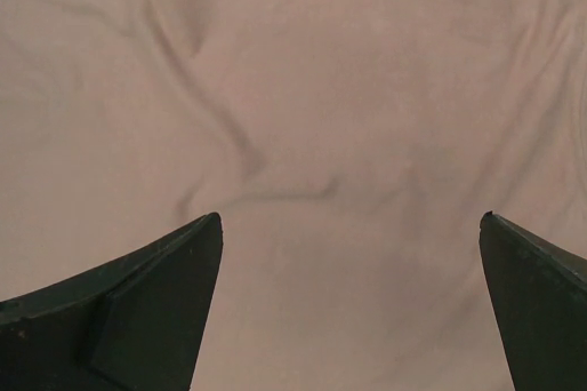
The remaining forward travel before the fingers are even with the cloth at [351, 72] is 0.139m.
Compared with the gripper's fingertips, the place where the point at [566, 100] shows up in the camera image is higher.
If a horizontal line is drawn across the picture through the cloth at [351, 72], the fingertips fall below it.
